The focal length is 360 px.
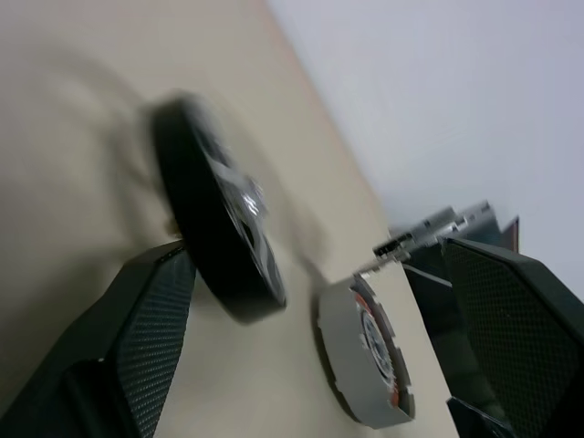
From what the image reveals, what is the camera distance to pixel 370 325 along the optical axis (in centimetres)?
23.8

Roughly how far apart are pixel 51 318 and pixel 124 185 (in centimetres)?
5.0

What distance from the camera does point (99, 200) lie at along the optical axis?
4.07 inches

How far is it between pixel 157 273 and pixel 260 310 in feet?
0.11

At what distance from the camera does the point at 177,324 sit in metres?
0.08

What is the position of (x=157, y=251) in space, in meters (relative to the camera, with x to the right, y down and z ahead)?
(-0.032, 0.007, 0.086)

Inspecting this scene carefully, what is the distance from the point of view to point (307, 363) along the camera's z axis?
0.606 ft

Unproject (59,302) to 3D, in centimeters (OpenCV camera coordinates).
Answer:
(-5.2, 1.8, 8.0)

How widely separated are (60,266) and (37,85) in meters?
0.06

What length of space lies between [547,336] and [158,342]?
0.07 metres

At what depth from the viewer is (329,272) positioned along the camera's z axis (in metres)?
0.29

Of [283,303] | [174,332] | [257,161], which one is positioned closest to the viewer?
[174,332]

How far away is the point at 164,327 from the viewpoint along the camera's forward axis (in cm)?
7.6

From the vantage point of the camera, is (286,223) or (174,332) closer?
(174,332)

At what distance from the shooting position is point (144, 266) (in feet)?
0.25

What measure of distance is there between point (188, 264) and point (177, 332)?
1.8cm

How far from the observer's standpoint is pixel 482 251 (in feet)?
0.28

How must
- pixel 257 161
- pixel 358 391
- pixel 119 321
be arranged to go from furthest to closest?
pixel 257 161, pixel 358 391, pixel 119 321

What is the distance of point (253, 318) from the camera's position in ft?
0.32

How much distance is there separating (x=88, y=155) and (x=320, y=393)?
6.06 inches

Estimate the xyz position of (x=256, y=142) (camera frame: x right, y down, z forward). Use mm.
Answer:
(-25, -58, 263)

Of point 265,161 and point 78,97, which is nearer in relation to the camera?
point 78,97

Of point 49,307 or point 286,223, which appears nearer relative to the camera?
point 49,307
